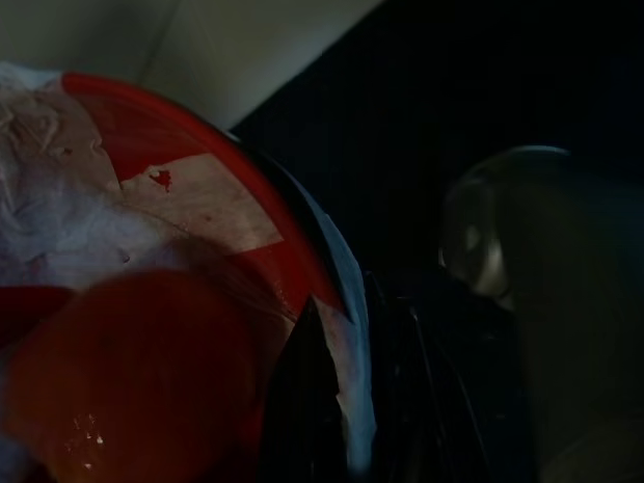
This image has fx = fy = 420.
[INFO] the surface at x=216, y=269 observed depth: 12.8 cm
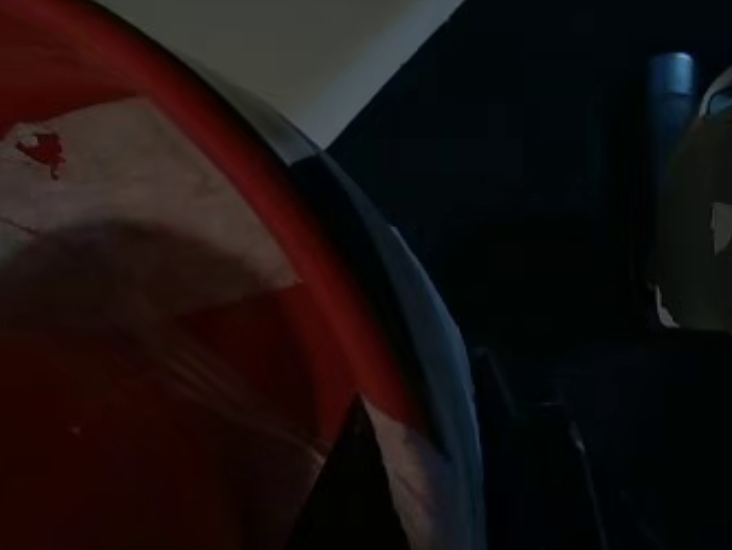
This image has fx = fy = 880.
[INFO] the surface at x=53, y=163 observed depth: 13.0 cm
